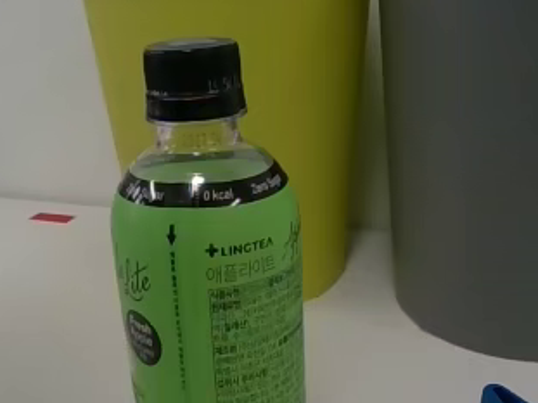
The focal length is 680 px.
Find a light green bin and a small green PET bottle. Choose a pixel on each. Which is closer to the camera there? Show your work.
Light green bin: pixel (308, 109), depth ≈ 42.2 cm
Small green PET bottle: pixel (217, 331), depth ≈ 21.0 cm
Depths: 21.0 < 42.2
Closer: small green PET bottle
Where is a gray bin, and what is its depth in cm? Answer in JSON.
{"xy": [521, 147], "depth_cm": 34.7}
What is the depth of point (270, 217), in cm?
20.6
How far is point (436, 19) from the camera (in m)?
0.34
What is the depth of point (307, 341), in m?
0.43
